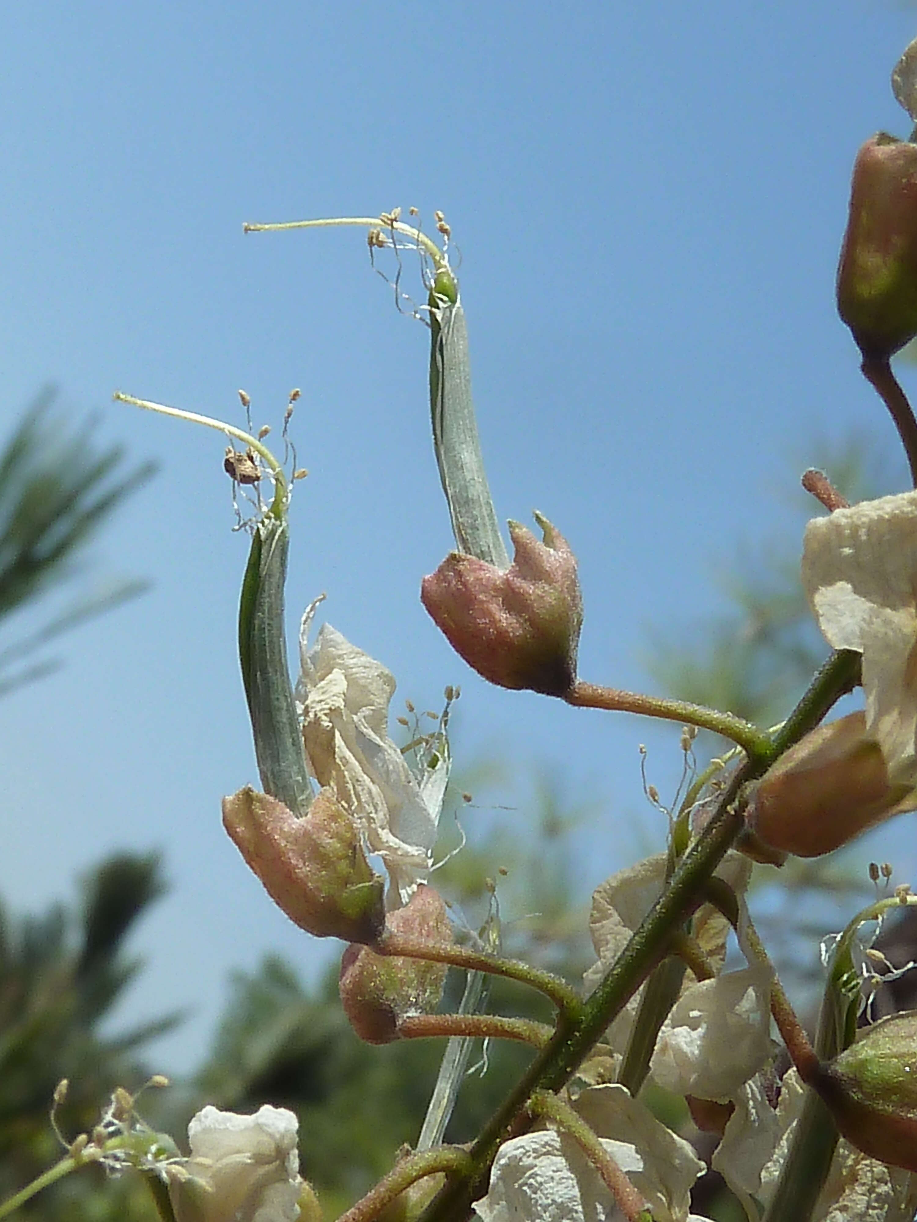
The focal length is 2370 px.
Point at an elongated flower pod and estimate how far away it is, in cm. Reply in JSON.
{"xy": [460, 429], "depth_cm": 10.1}
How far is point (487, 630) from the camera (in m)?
0.10
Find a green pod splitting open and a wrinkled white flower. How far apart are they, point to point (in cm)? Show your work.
Green pod splitting open: at (270, 667), depth ≈ 9.8 cm
Wrinkled white flower: at (367, 754), depth ≈ 10.2 cm
Difference in the image plane ≈ 0.5 cm
Depth difference = 10.2 - 9.8 = 0.4 cm
Total distance = sqrt(difference in the image plane^2 + depth difference^2) = sqrt(0.5^2 + 0.4^2) = 0.6 cm
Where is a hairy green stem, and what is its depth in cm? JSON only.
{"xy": [483, 964], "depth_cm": 9.6}
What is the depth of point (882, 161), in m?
0.10
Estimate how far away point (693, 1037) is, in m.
0.10
